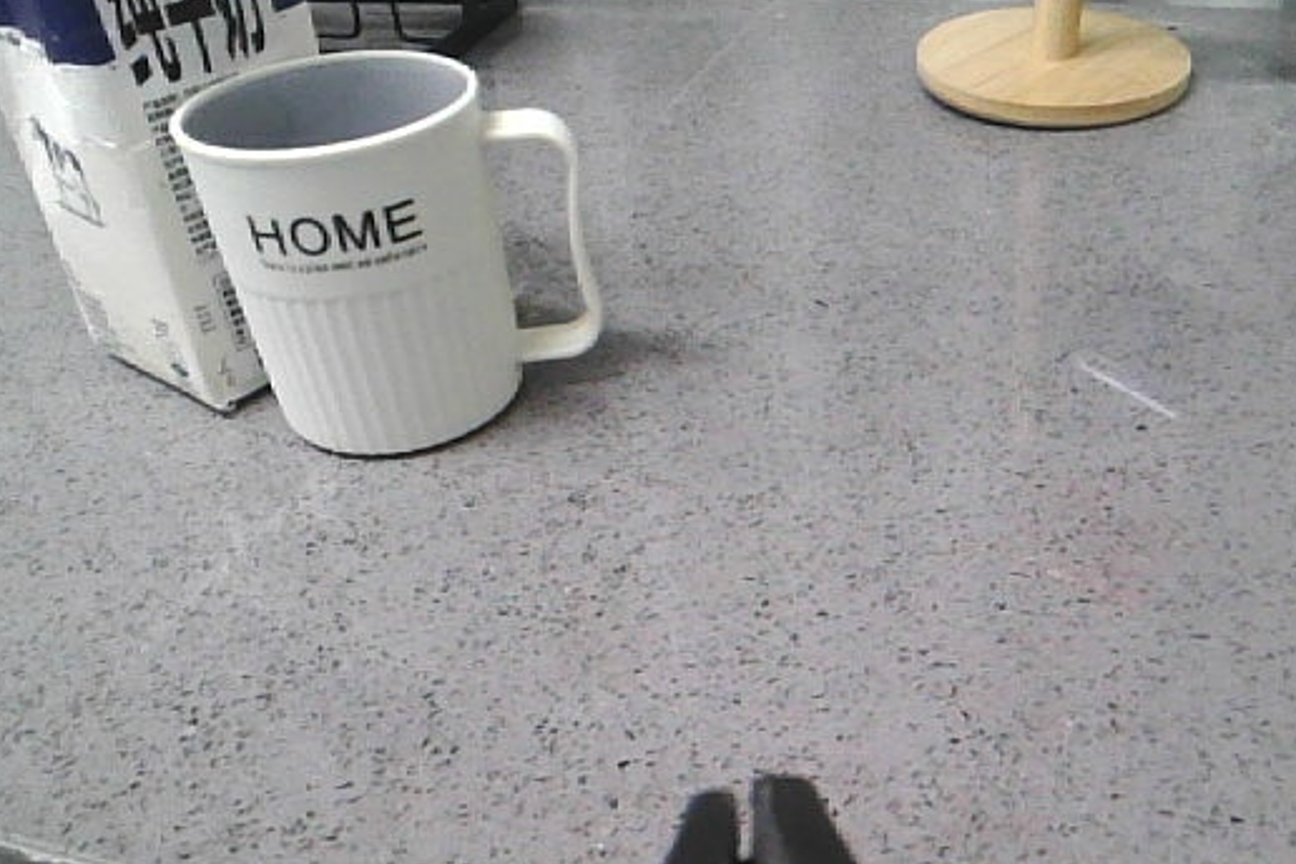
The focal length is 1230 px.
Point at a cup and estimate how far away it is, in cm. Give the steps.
Pixel: (360, 247)
Endpoints: (340, 53), (484, 426)
Apparent size = sqrt((484 - 340)^2 + (426 - 53)^2) = 400 px
Actual size ≈ 11.3 cm
Distance from the camera = focal length * actual size / apparent size = 1230 * 11.3 / 400 = 34.7 cm
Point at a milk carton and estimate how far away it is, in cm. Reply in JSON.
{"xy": [121, 194], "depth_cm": 34.1}
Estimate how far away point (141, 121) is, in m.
0.332
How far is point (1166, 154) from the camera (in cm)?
50.0
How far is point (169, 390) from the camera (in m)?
0.399
